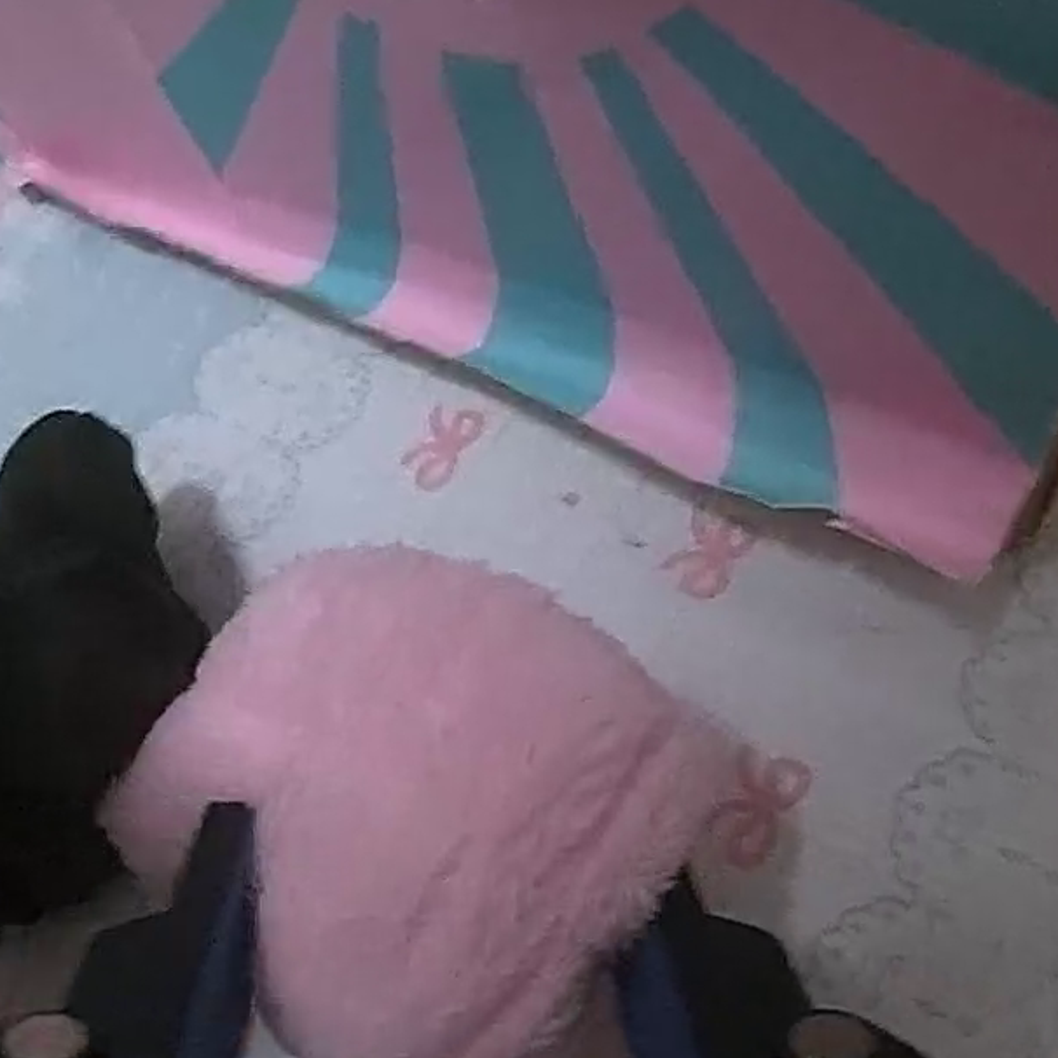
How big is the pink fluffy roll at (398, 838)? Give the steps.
Actual size ≈ 5.2 cm
Endpoints: (270, 1026), (560, 604)
Apparent size = √((560 − 270)² + (1026 − 604)²) = 512 px
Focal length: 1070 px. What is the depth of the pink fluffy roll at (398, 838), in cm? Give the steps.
Depth = focal length × actual size ÷ apparent size = 1070 × 5.2 ÷ 512 = 10.9 cm
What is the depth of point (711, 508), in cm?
13.8
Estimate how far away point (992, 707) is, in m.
0.113
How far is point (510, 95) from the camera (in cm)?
10.5
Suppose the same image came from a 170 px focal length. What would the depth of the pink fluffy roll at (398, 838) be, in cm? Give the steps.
Depth = focal length × actual size ÷ apparent size = 170 × 5.2 ÷ 512 = 1.7 cm
